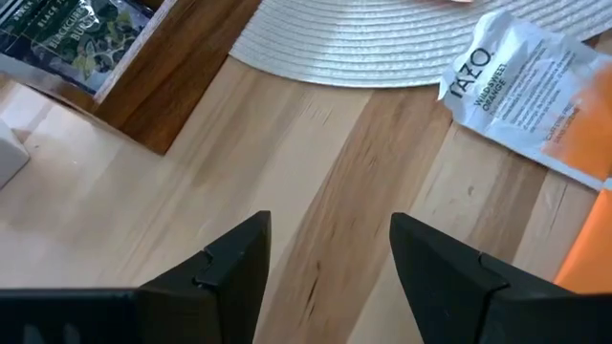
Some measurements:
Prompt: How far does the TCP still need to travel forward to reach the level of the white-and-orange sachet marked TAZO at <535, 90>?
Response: 5.4 cm.

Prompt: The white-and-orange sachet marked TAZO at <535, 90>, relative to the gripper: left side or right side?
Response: Right.

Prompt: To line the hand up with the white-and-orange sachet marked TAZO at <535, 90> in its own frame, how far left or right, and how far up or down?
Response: 9.8 cm to the right; 4.4 cm up.

